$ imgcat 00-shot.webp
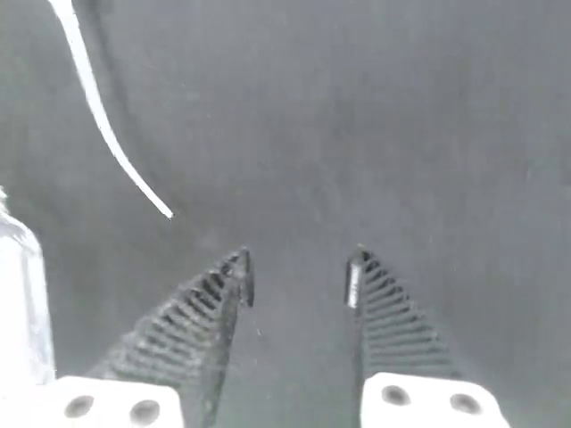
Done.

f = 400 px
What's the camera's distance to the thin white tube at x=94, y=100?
Approx. 191 mm
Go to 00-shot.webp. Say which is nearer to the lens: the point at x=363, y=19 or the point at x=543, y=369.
The point at x=363, y=19
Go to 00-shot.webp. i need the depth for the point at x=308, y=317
Approx. 216 mm
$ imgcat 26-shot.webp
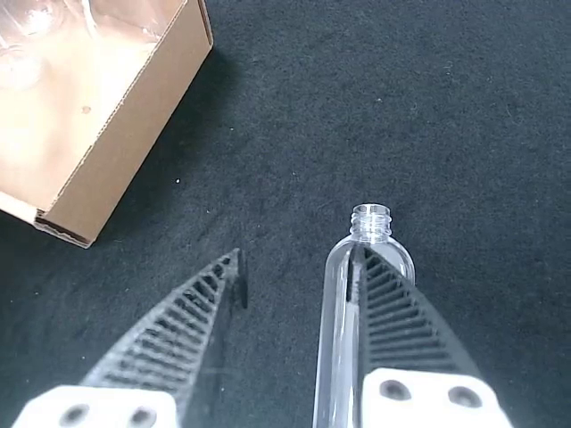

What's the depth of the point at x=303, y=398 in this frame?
Approx. 198 mm
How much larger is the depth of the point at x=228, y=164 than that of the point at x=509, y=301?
Approx. 34 mm
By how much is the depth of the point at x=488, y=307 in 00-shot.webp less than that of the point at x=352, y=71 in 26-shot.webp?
35 mm
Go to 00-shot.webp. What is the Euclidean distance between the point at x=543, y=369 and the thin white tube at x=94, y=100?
Approx. 281 mm
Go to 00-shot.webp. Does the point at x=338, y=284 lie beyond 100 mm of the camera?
Yes
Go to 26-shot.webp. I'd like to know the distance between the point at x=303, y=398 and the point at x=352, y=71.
Approx. 193 mm
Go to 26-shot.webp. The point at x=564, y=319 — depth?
Approx. 203 mm
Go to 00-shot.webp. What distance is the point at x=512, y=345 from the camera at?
Approx. 228 mm
